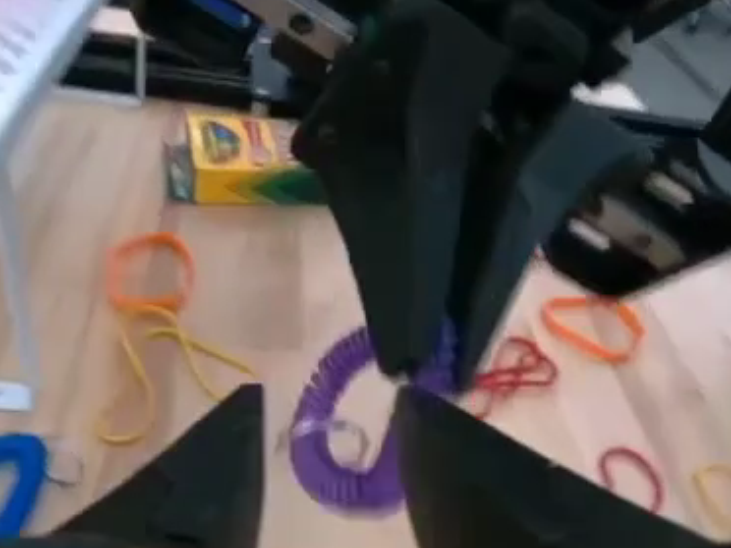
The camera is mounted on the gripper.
The real-world distance between the point at 79,419 and the point at 576,460 is approximately 24.1 centimetres.
Judging by eye, the point at 79,419 is 27.1 centimetres from the camera.
The distance of the point at 276,217 from the point at 653,354 is about 24.7 centimetres.
The point at 144,199 sits 40.4 centimetres from the camera.
In this photo, of the point at 437,109 and the point at 653,354, the one closer to the camera is the point at 437,109.
